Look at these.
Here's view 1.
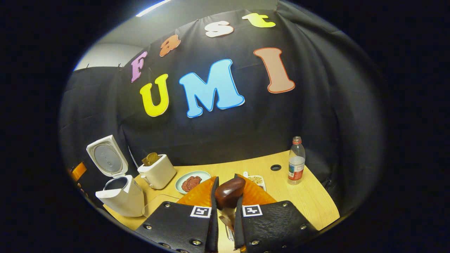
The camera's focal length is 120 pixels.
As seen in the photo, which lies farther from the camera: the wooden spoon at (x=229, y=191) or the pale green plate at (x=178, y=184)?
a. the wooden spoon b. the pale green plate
b.
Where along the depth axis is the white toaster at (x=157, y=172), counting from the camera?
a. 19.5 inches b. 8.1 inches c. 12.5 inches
a.
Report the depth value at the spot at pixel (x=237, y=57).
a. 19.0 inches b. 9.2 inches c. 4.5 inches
a.
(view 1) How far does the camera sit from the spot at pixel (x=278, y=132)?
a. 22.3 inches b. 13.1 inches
a.
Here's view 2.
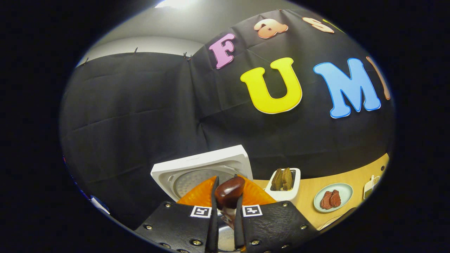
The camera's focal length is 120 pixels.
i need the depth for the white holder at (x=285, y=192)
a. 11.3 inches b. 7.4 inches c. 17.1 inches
a.
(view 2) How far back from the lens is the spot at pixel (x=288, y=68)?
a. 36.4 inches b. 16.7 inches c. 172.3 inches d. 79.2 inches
b.
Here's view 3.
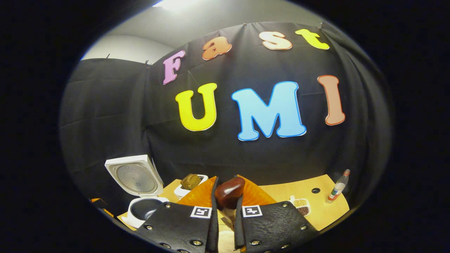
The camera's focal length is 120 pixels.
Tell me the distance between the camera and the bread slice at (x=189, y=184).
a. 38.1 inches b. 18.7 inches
b.
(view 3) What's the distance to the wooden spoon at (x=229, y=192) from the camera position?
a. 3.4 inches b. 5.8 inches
a.
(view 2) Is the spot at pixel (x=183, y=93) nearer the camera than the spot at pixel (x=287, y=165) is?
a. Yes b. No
b.
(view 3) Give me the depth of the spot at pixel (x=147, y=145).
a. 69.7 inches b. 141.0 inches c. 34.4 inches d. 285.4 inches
c.
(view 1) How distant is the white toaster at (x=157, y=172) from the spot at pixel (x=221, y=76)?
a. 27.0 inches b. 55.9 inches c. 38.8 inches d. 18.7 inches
a.
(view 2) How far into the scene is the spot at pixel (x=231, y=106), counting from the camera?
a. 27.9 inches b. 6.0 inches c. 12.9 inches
a.
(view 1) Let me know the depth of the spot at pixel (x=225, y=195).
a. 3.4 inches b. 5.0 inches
a.
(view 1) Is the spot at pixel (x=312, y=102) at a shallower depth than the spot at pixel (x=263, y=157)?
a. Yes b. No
a.
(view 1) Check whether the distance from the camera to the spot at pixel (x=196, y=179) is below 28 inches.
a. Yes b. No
a.
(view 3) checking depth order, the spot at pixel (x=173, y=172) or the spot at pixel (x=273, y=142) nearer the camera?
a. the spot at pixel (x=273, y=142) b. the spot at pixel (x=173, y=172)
a.
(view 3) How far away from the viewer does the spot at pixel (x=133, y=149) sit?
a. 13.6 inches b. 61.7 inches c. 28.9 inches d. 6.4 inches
c.
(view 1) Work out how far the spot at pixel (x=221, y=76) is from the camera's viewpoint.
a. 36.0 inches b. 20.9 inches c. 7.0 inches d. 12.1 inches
b.
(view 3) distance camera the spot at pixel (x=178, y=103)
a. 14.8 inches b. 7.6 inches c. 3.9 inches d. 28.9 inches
d.
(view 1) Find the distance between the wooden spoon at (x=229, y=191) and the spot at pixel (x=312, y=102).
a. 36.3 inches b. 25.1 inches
b.
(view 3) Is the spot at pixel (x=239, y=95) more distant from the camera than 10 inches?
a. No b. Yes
b.
